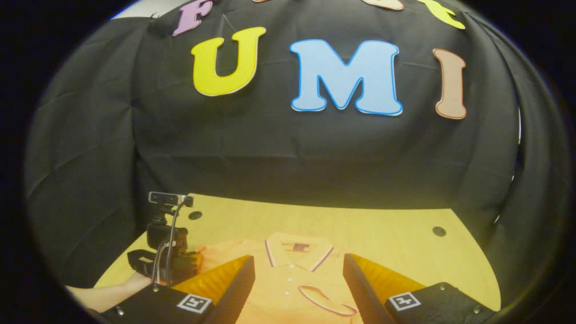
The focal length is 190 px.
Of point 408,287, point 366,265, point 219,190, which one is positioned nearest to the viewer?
point 408,287

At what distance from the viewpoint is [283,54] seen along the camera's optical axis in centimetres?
52.1

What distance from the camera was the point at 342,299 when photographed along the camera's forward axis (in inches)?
9.55

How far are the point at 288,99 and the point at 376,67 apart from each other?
313 mm

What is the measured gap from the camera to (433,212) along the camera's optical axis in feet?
1.603

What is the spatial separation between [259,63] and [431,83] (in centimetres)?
58.2

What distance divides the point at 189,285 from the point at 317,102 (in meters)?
0.579

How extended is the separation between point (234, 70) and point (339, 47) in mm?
365

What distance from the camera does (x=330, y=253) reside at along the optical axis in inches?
15.22

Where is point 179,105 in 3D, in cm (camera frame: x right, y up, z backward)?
(-44.8, 27.9, -63.1)

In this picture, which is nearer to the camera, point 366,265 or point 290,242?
point 366,265

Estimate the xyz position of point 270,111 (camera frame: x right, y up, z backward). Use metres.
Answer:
(-0.058, 0.190, -0.589)

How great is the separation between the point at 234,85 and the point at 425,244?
828 millimetres

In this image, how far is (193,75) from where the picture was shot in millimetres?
586

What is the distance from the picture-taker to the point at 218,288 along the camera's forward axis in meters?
0.080

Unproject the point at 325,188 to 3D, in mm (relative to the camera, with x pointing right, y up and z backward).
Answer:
(128, -103, -614)

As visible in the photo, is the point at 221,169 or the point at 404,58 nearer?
the point at 404,58

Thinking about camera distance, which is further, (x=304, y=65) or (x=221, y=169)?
(x=221, y=169)

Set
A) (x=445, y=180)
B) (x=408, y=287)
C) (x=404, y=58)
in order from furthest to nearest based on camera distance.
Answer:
(x=445, y=180)
(x=404, y=58)
(x=408, y=287)

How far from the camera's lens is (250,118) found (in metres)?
0.610

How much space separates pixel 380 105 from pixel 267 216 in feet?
1.743

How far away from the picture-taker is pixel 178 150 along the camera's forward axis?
2.259 ft

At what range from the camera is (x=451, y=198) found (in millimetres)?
489
